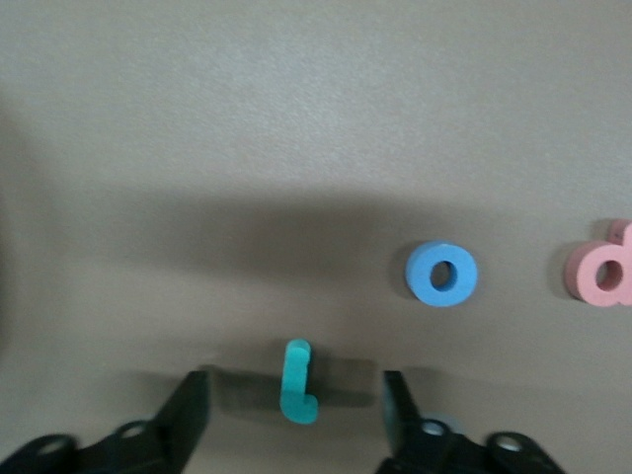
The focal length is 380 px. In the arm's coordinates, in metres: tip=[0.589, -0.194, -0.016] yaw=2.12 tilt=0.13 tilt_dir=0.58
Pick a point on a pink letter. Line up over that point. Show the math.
Pink letter: pixel (602, 276)
Spot straight below the gripper: (295, 386)
Error right in the picture ~ 0.124 m
Error up in the picture ~ 0.047 m
Picture right, in the arm's axes = (cos(yaw), sin(yaw)) = (cos(2.12), sin(2.12)) = (-0.522, 0.853)
Picture up, in the arm's axes = (-sin(yaw), cos(yaw)) = (-0.853, -0.522)
Move = error right * picture right + error up * picture up = 0.124 * (-0.522, 0.853) + 0.047 * (-0.853, -0.522) = (-0.105, 0.081) m
Goal = tip + move = (0.589, -0.194) + (-0.105, 0.081) = (0.484, -0.113) m
Length of the move = sqrt((-0.105)**2 + 0.081**2) = 0.133 m
Lined up already (within 0.02 m)? 0.133 >= 0.02, so no
